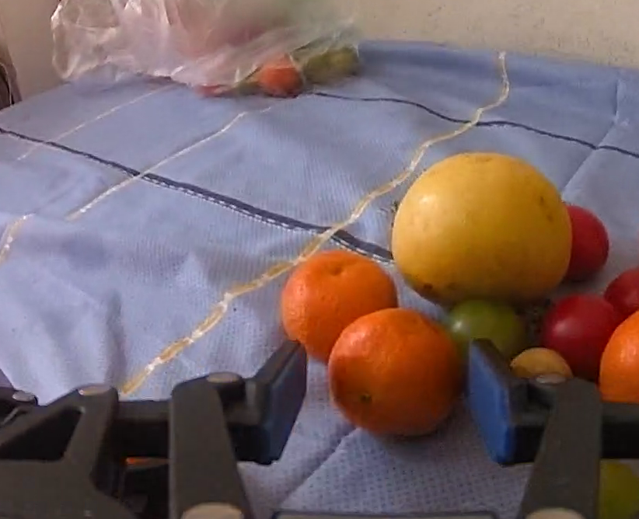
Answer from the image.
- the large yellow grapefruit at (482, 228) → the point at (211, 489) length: 13 cm.
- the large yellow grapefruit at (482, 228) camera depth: 18 cm.
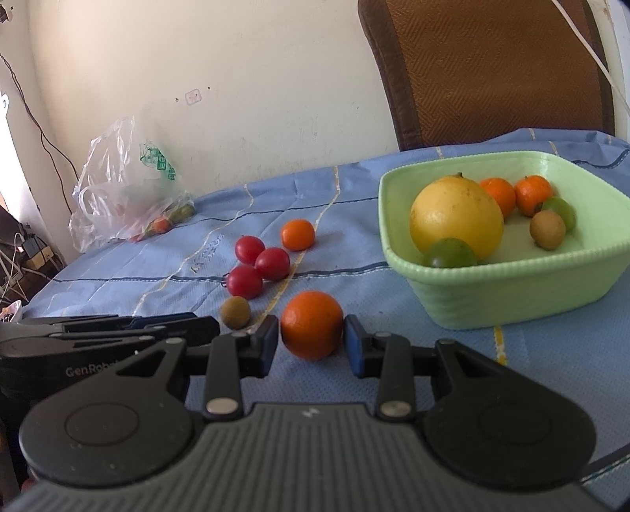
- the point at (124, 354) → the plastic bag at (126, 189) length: 46 cm.
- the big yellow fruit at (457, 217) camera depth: 15 cm.
